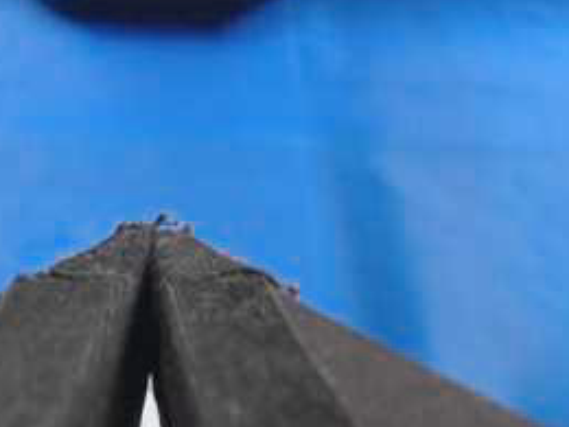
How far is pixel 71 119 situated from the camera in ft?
2.03

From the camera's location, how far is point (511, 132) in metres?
0.64

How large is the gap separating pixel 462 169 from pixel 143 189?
5.51 inches

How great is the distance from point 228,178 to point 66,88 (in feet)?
0.31

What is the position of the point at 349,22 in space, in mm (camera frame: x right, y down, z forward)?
(32, -94, 694)

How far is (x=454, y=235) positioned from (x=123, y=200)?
0.14 m

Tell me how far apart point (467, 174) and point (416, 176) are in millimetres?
22

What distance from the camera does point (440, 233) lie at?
0.58m

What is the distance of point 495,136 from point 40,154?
20.3 centimetres

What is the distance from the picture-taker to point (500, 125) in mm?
642

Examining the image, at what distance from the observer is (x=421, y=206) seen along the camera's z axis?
0.59 metres

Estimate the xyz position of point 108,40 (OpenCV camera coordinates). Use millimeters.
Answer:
(-85, -83, 667)

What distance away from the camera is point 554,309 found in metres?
0.56

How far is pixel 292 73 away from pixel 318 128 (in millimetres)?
42

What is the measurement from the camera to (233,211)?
0.58 m

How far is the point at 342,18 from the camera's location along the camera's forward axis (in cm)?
69.7

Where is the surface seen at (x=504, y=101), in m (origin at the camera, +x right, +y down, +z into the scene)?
(0.101, -0.051, 0.656)

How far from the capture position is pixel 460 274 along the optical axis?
567 mm
